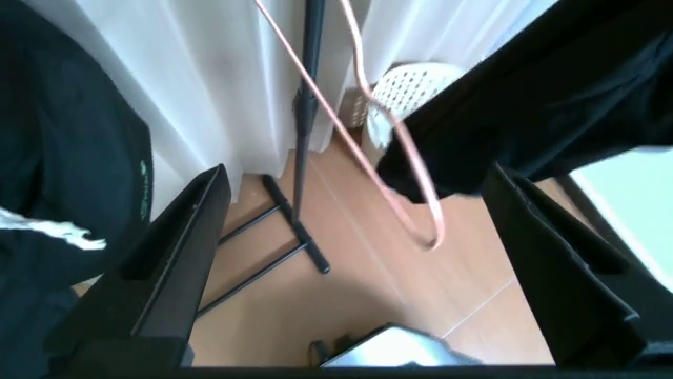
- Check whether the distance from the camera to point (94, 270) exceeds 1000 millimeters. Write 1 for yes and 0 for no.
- 0
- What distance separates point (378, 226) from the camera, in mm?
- about 1237 millimeters
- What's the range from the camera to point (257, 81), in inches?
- about 25.7 inches
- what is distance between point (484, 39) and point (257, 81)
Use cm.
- about 78.5 centimeters
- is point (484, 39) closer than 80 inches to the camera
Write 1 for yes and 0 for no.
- 1
